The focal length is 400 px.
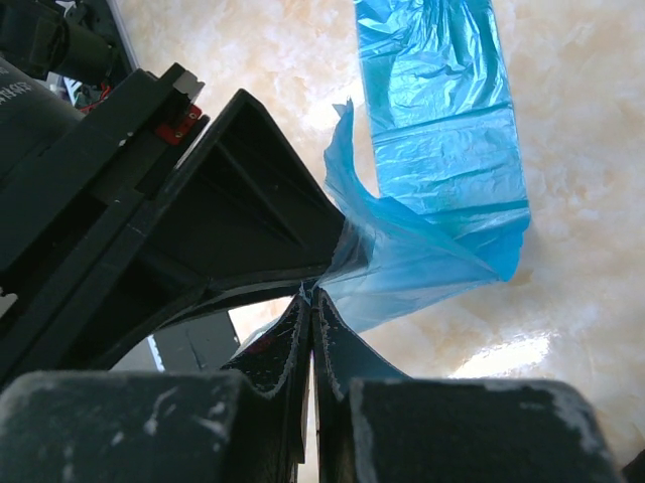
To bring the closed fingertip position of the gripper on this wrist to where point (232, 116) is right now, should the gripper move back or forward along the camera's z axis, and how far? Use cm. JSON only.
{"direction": "back", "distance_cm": 2.7}

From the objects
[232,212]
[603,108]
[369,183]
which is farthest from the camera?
[369,183]

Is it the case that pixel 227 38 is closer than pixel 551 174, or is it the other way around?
pixel 551 174

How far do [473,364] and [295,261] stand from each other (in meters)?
0.243

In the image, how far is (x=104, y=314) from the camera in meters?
0.094

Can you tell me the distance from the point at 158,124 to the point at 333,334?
8.0cm

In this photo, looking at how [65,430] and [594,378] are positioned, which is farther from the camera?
[594,378]

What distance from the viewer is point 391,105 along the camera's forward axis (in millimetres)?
342

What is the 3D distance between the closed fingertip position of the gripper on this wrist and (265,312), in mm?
269

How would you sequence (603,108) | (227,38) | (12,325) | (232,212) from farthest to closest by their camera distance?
(227,38), (603,108), (232,212), (12,325)

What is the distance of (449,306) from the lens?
0.327m

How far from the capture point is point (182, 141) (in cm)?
12.1

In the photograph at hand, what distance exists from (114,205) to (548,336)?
0.310 m

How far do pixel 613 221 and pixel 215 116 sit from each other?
1.238ft

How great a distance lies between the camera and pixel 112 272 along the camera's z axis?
0.280ft

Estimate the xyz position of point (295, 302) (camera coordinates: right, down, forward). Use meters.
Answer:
(-0.008, 0.018, 0.126)

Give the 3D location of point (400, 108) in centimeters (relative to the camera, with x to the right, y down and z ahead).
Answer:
(6.7, -11.8, 33.8)

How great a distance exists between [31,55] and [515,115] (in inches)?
18.11

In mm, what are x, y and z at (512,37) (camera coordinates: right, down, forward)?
(145, -159, 299)

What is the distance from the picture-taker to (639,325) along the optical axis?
27.2 cm

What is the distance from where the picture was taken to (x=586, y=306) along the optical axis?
285 millimetres

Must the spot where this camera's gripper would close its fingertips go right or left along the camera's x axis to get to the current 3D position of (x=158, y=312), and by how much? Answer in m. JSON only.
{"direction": "left", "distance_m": 0.036}

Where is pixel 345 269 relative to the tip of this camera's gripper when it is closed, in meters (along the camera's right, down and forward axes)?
(0.013, -0.011, 0.005)

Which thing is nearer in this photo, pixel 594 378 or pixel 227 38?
pixel 594 378

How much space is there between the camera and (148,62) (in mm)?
469

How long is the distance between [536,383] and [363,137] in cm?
33.9

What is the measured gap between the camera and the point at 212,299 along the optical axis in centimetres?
11.9
